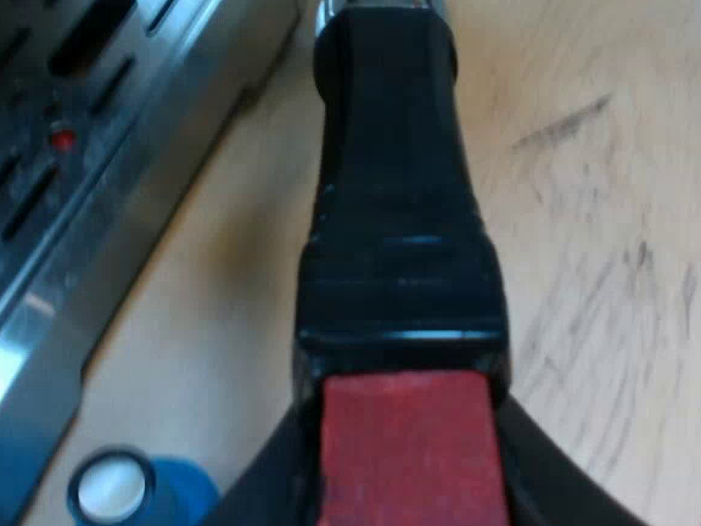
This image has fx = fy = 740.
> what depth is the spot at 388,51 at
Reply in plain English.
Relative to the camera, the spot at 388,51 sits at a depth of 12.7 cm.
> Okay, the spot at 587,9 versus the spot at 212,28: which one's closer to the camera? Reply in plain English.
Between the spot at 587,9 and the spot at 212,28, the one closer to the camera is the spot at 212,28.
> What distance is the spot at 44,421 from the camera at? Reply in plain English.
By my estimate, the spot at 44,421 is 25.7 cm from the camera.
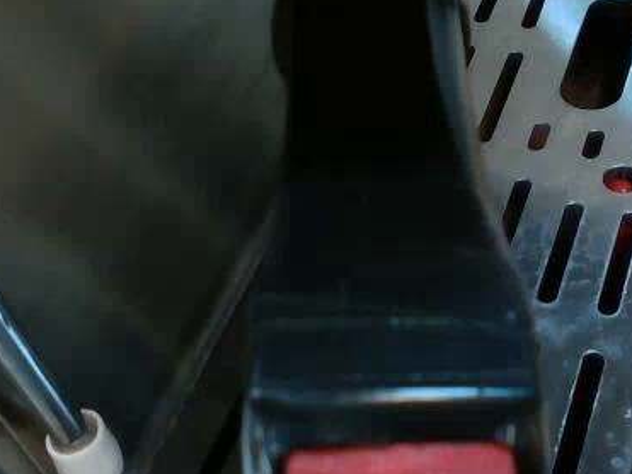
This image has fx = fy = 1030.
> what depth is the spot at 348,183 at
Reply in plain English.
Relative to the camera, the spot at 348,183 sits at a depth of 10.7 cm.
> Okay, the spot at 145,157 versus the spot at 385,179: which one's closer to the camera? Reply in plain English.
Between the spot at 145,157 and the spot at 385,179, the one closer to the camera is the spot at 385,179.
> What distance is the spot at 530,33 from the camera at? Reply in plain English.
By my estimate, the spot at 530,33 is 33.4 cm from the camera.
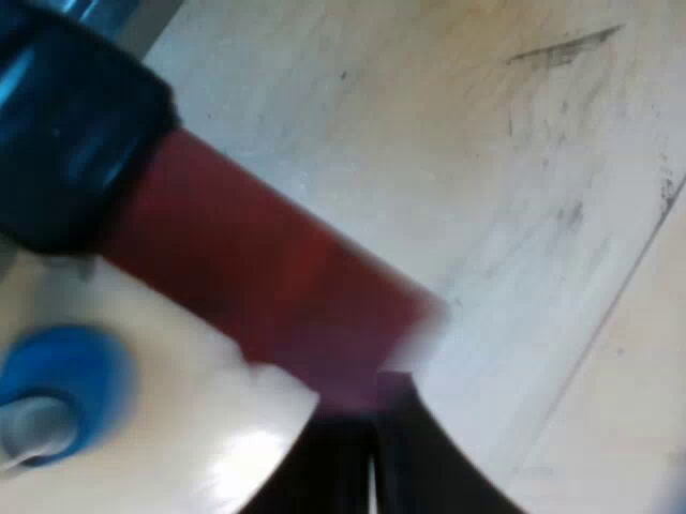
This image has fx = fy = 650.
> what depth is the spot at 247,94 at
Reply in plain English.
Relative to the camera, the spot at 247,94 sits at a depth of 28.1 cm.
> Okay, the spot at 86,409 versus the spot at 418,18: which one's closer to the camera? Reply in plain English.
Between the spot at 86,409 and the spot at 418,18, the one closer to the camera is the spot at 86,409.
> What distance is the spot at 449,150 from the camera at? Reply in plain English.
By my estimate, the spot at 449,150 is 31.3 cm from the camera.
